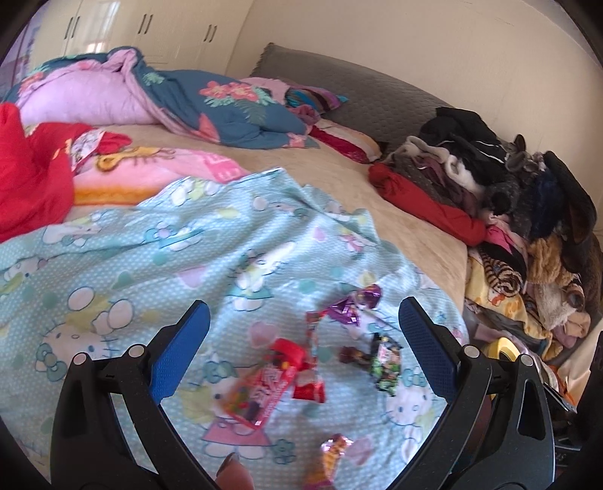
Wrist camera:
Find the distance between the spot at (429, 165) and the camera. 78.9 centimetres
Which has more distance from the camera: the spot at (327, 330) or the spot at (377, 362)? the spot at (327, 330)
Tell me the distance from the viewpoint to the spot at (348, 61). 146.7 centimetres
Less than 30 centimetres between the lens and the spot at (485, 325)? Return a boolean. false
